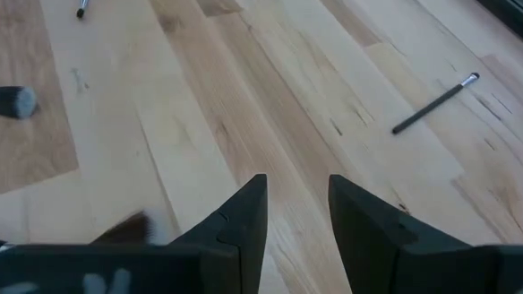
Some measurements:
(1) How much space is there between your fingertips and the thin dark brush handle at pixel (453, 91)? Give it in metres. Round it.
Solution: 0.25 m.
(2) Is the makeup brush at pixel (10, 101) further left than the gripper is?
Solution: Yep.
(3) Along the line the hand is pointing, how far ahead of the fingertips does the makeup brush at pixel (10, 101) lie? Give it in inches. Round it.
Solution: 3 in.
